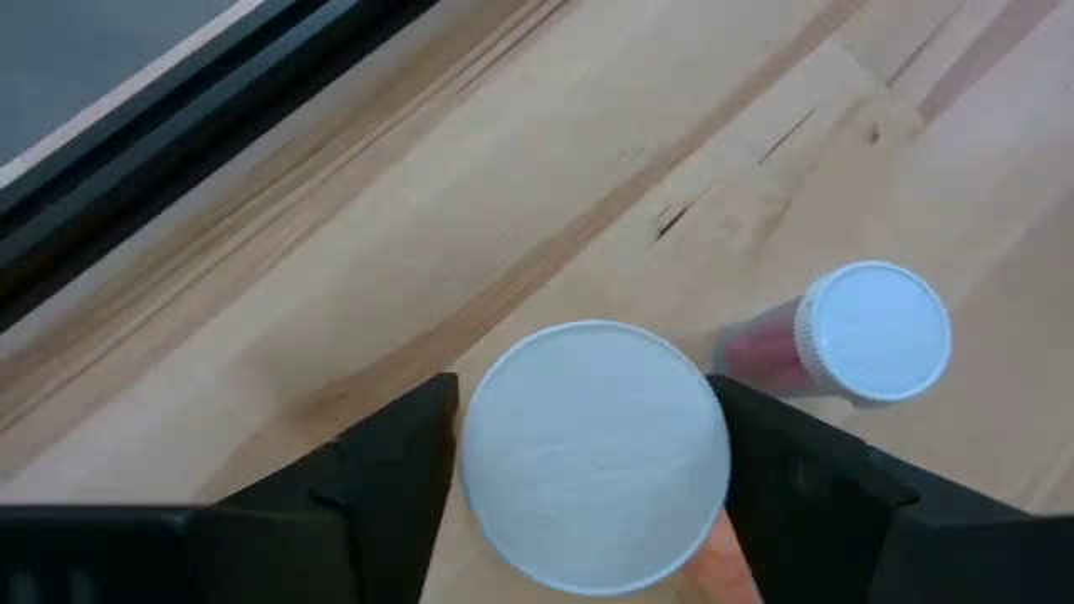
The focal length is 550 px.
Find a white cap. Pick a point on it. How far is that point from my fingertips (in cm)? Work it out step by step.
Where the fingertips would meet: pixel (591, 401), depth ≈ 11.0 cm
White cap: pixel (870, 317), depth ≈ 10.0 cm
Ahead = object depth − fingertip depth = 10.0 − 11.0 = -1.0 cm
Right of the fingertips ≈ 5.1 cm
Down from the fingertips ≈ -1.7 cm
Straight-line distance = √(ahead² + right² + down²) = √((-1.0)² + 5.1² + (-1.7)²) = 5.5 cm
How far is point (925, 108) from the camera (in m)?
0.18
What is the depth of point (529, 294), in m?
0.16
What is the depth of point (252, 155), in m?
0.17
